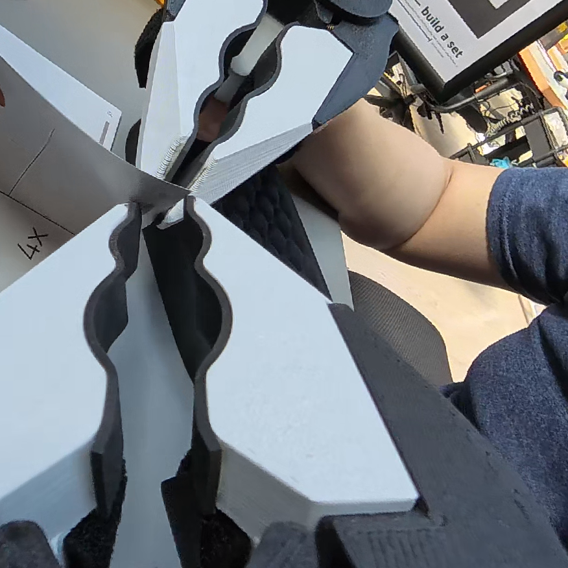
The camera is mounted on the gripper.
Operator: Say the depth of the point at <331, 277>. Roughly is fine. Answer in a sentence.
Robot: That's 38cm.
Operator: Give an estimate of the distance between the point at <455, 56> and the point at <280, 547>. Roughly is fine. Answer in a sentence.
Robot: It comes to 89cm.
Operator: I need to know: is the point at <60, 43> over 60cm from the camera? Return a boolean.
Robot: False
